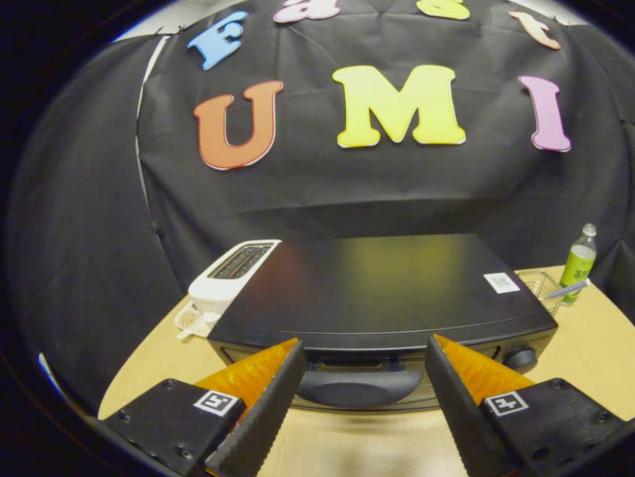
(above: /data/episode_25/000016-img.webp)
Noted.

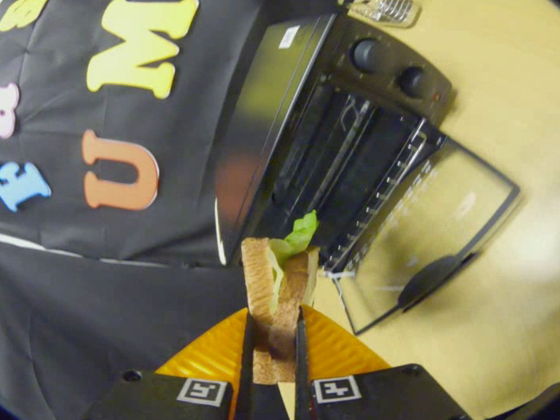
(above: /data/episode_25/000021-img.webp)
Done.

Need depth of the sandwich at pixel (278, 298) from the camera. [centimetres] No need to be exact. 13cm.
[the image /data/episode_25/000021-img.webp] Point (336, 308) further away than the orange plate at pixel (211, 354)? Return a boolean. True
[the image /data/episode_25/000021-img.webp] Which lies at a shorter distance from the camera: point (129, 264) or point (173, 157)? Point (173, 157).
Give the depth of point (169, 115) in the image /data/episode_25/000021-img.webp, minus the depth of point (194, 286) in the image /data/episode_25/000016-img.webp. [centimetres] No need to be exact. 27cm.
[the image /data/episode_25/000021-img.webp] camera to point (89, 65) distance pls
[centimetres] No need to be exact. 44cm.
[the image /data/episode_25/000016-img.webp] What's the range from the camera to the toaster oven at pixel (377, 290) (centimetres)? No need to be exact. 22cm.
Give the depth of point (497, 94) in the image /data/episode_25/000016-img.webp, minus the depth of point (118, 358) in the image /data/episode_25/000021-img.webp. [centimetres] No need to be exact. -18cm.
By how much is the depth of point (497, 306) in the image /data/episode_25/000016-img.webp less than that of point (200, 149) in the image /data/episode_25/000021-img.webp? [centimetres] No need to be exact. 53cm.
